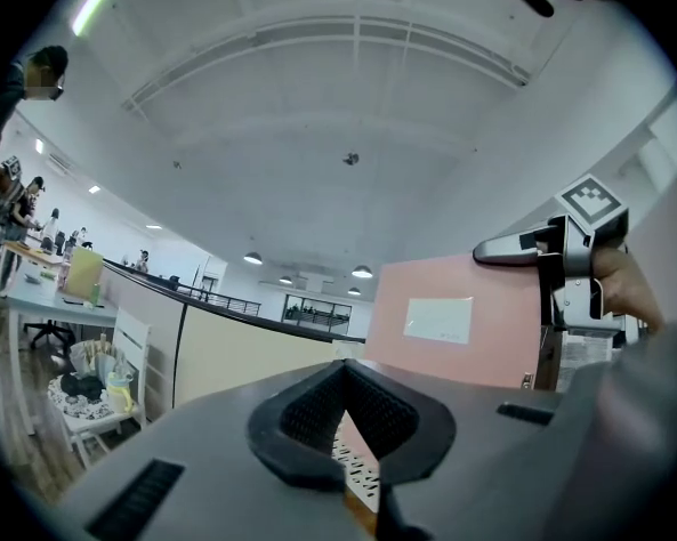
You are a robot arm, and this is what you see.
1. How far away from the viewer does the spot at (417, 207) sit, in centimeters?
around 329.9 centimeters
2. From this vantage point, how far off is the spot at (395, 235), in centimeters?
around 450.6 centimeters
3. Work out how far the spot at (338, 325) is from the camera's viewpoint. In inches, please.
around 298.1 inches
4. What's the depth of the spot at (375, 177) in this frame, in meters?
around 2.824 meters
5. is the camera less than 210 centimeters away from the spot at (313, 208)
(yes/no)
no
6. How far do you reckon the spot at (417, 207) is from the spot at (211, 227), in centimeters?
around 563.6 centimeters
